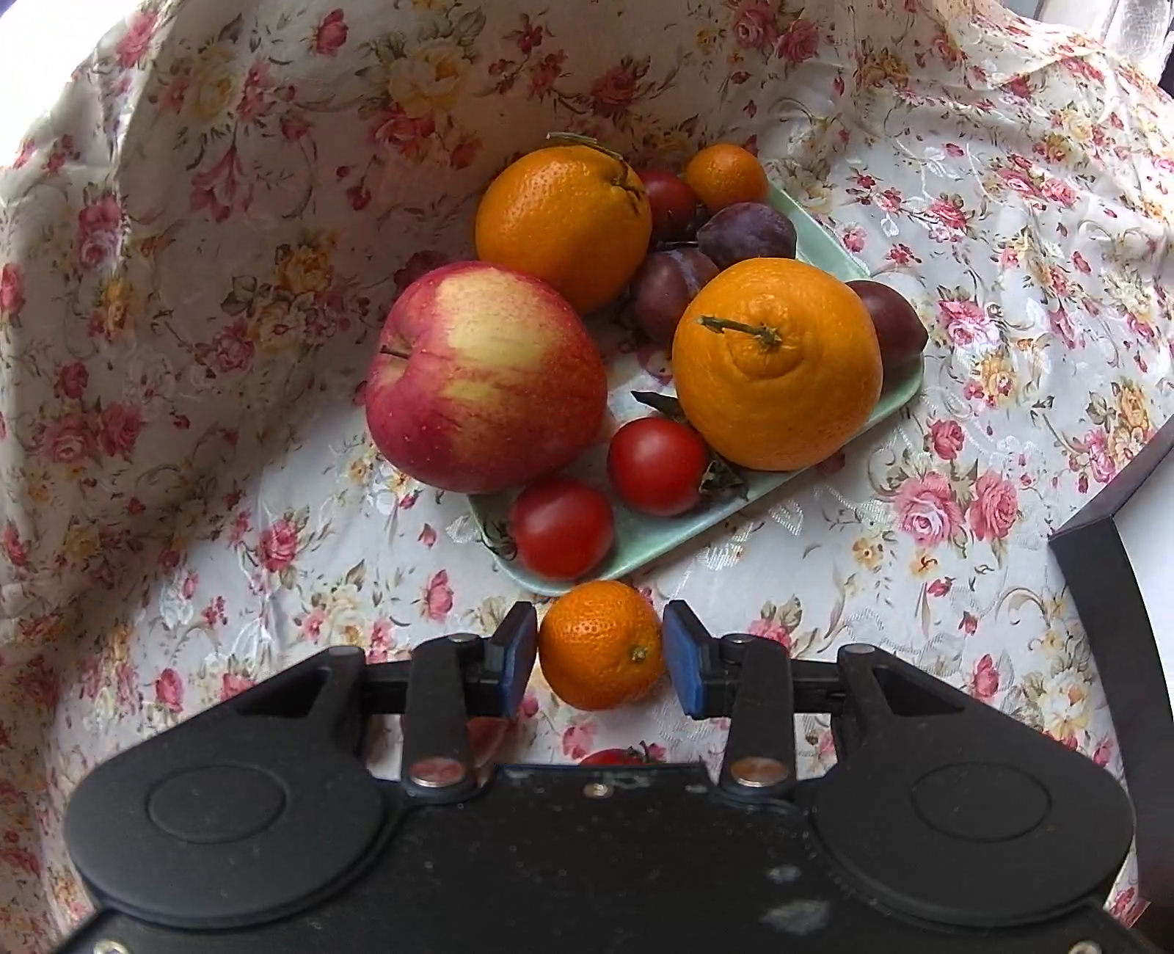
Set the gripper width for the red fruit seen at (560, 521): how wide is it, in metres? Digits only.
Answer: 0.033
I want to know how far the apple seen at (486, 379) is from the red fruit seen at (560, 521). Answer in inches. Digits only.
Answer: 2.0
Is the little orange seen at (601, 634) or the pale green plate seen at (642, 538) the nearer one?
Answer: little orange
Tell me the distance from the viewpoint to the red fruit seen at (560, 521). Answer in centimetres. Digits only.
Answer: 16.8
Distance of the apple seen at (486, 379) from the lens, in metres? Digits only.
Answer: 0.138
